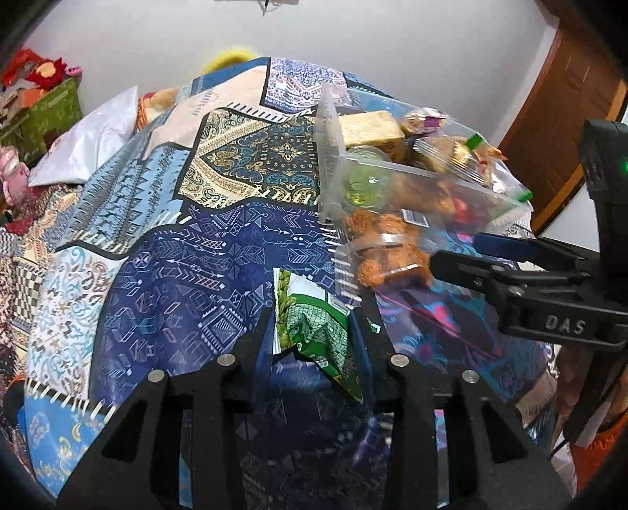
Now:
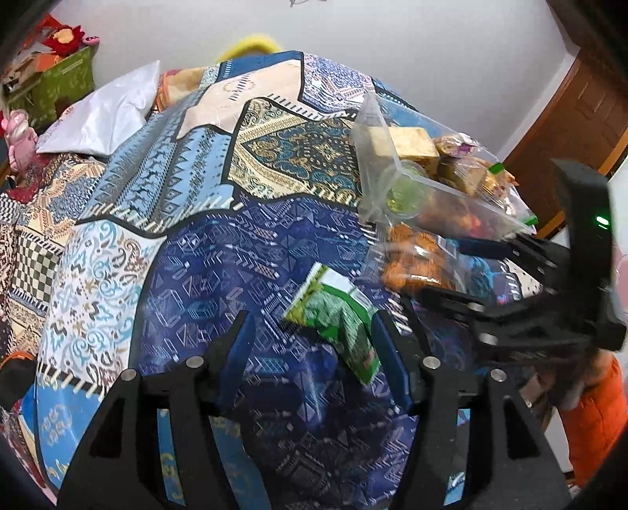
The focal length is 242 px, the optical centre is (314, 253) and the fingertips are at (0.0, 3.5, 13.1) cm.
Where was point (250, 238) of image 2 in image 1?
[195, 251]
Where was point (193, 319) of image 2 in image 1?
[143, 334]
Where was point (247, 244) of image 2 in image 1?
[190, 257]
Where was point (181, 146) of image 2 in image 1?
[143, 167]
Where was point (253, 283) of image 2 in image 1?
[192, 296]
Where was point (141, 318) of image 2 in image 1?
[100, 335]
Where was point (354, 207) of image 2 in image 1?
[314, 205]
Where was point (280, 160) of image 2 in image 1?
[236, 167]
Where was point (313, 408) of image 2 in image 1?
[256, 427]
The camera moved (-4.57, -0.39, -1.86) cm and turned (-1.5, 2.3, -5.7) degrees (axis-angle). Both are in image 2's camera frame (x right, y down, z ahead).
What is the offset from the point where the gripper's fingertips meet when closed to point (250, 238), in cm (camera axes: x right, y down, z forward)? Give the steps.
Match in image 1: (195, 251)
Lens distortion: too large to triangulate
Depth by eye ≈ 18.0 cm
Right of the camera = (x - centre x) × depth / focal length = (250 - 314) × 18.0 / 242 = -4.8 cm
Down from the camera = (y - centre y) × depth / focal length = (238 - 253) × 18.0 / 242 = -1.1 cm
From the fingertips = (right, down, depth) - fingertips = (-4.8, -1.1, 18.0) - (0.0, 3.5, 13.1) = (-4.8, -4.6, 4.9) cm
Would the fingertips close on that exact spot? no
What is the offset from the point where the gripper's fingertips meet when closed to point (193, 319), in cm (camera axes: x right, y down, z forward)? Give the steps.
Match in image 1: (143, 334)
Lens distortion: too large to triangulate
Depth by eye ≈ 14.2 cm
Right of the camera ≈ -8.0 cm
Down from the camera ≈ 4.4 cm
From the fingertips = (right, down, depth) - fingertips = (-8.0, 4.4, 14.2) - (0.0, 3.5, 13.1) = (-8.0, 0.9, 1.1) cm
Would the fingertips close on that exact spot? no
